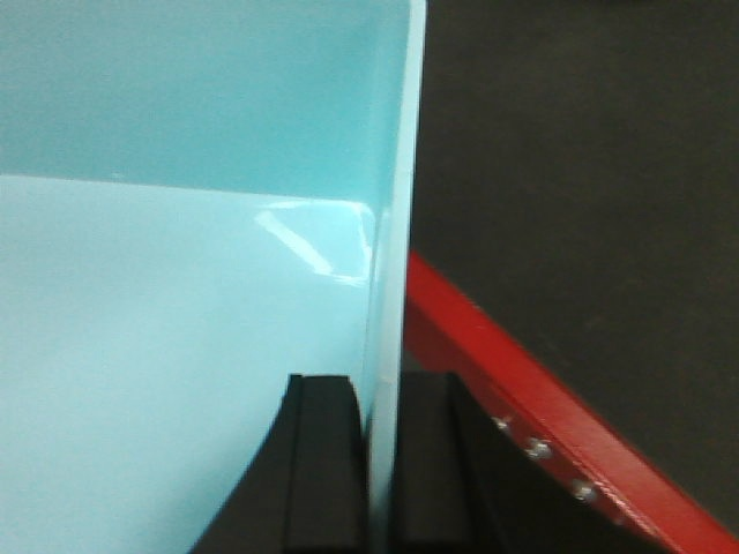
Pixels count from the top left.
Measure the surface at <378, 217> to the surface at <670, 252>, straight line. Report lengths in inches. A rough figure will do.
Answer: ~14 in.
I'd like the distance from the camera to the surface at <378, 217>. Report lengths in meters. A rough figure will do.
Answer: ~0.22 m.
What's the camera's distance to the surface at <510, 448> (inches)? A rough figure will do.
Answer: ~3 in.
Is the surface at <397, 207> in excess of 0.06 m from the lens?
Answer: Yes.
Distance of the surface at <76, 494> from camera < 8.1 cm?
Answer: No.
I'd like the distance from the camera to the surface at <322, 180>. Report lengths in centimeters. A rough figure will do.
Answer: ~23 cm.
